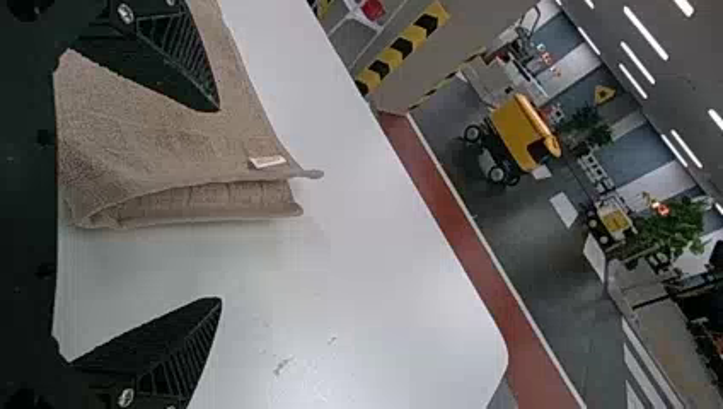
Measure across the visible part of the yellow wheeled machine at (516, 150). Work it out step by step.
Physical span ~ 73.4 cm
Edges: (491, 114), (531, 171)
Span in pixels = sqrt((531 - 491)**2 + (171 - 114)**2) = 70 px
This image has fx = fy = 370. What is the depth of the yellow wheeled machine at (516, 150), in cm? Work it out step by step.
Depth = focal length * physical span / span in pixels = 370 * 73.4 / 70 = 388.0 cm
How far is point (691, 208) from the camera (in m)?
7.743
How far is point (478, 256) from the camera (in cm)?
272.4
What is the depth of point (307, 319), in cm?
27.1
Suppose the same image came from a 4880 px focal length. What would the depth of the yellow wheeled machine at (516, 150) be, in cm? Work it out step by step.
Depth = focal length * physical span / span in pixels = 4880 * 73.4 / 70 = 5117.0 cm
